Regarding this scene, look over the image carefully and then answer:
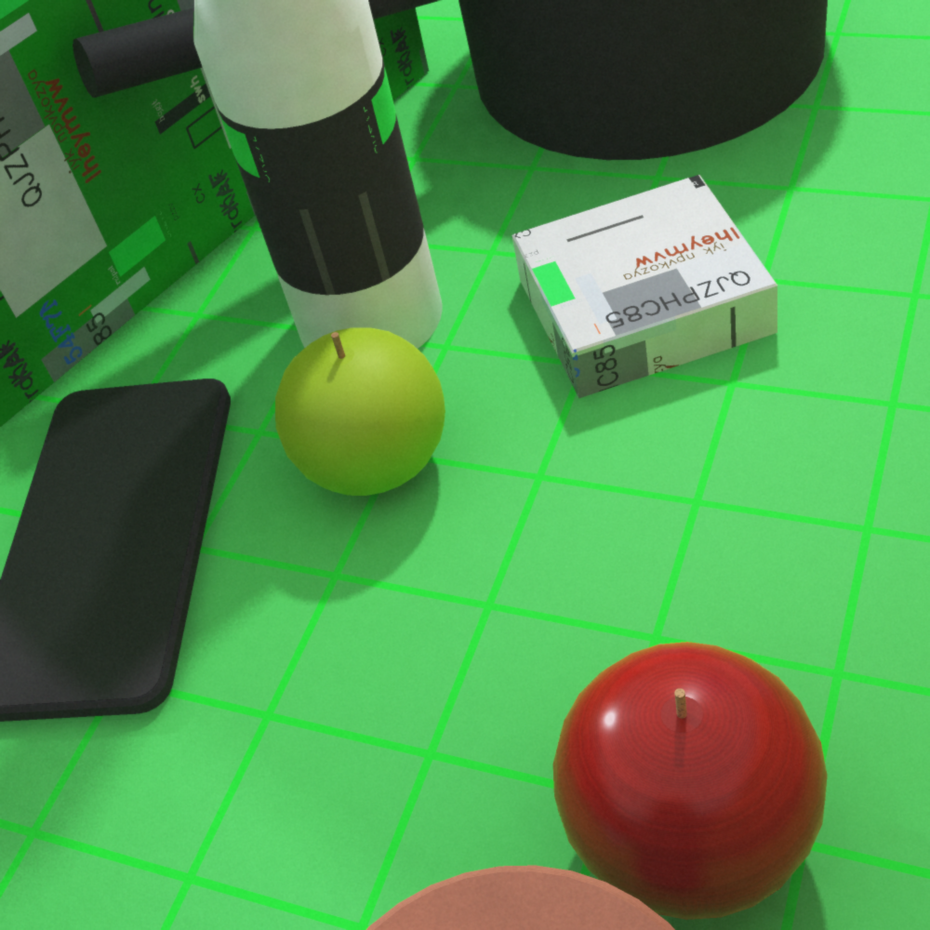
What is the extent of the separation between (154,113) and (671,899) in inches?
14.59

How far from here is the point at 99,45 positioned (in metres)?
0.492

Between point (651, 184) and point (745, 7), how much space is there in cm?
8.0

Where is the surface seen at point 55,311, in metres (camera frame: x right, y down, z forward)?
(-0.166, -0.062, 0.548)

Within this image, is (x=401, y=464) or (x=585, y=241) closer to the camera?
(x=401, y=464)

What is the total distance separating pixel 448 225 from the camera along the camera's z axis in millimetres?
587

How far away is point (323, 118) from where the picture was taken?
451 millimetres

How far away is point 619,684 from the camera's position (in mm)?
353

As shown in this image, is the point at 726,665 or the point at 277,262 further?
the point at 277,262

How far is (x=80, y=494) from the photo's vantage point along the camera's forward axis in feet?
1.663

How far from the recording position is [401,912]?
233 mm

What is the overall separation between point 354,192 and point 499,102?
16.4 centimetres

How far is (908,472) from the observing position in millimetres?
459

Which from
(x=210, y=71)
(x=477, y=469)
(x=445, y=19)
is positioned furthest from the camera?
(x=445, y=19)

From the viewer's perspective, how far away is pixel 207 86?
22.15 inches

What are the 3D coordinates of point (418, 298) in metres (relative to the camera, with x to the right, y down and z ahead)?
(-0.018, -0.065, 0.527)

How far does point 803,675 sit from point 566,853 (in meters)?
0.091
